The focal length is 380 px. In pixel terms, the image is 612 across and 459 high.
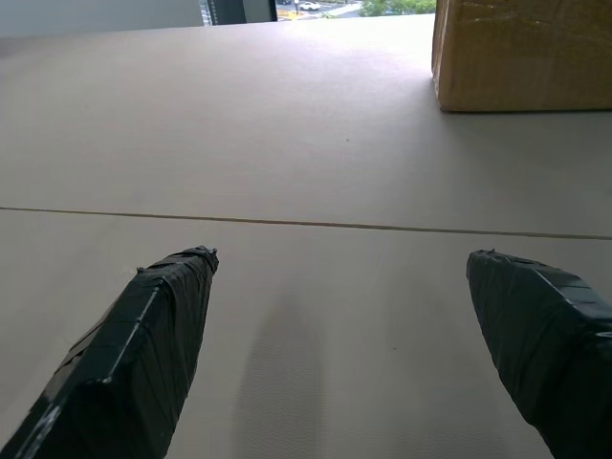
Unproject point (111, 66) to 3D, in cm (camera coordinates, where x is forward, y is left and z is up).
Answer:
(43.3, 22.2, 19.2)

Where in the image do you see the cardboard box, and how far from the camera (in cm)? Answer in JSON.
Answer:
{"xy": [521, 53], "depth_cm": 22.4}

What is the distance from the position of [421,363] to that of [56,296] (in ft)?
0.486

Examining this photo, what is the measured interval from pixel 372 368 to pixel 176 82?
33.8 centimetres

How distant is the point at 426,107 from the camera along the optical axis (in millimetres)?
266

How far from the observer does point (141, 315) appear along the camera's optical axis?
6.3 centimetres

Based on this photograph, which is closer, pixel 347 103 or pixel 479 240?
pixel 479 240

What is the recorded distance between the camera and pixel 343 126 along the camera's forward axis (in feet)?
0.837

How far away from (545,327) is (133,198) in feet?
0.670

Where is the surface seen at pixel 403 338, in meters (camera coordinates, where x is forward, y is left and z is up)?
(0.124, -0.034, -0.036)

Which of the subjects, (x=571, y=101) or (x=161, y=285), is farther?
(x=571, y=101)

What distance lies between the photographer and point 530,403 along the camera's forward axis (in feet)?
0.235

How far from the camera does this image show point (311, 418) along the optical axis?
0.364 ft

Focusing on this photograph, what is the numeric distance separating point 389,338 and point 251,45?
16.55 inches

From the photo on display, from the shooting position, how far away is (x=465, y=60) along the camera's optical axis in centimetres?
23.1

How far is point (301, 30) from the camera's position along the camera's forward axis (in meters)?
0.476

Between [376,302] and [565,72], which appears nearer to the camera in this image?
[376,302]

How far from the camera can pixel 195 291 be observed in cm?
8.7
